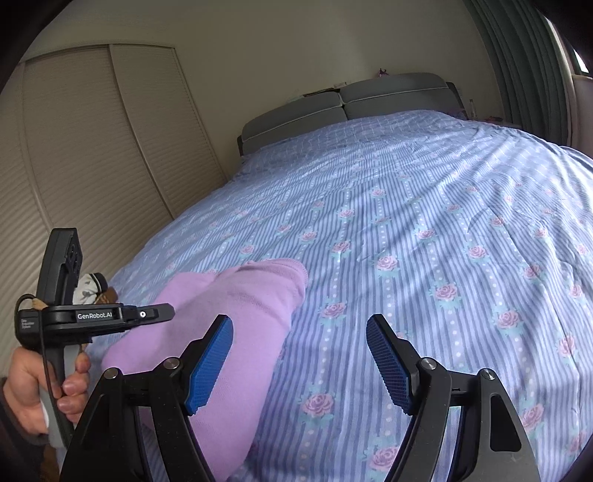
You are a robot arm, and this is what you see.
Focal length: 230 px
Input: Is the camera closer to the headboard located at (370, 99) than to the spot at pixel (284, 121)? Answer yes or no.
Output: Yes
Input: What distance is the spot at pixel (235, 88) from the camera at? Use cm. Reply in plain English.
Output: In camera coordinates, the spot at pixel (235, 88) has a depth of 170.7 centimetres.
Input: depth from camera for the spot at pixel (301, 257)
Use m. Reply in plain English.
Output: The z-distance from the camera to the spot at pixel (301, 257) is 0.283 metres.
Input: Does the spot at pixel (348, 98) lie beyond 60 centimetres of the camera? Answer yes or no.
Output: Yes
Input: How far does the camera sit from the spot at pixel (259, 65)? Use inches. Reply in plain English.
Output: The distance between the lens and the spot at pixel (259, 65) is 60.9 inches.
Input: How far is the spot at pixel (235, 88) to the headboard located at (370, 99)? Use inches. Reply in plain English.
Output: The 3D distance between the spot at pixel (235, 88) and the headboard located at (370, 99) comes to 50.8 inches.
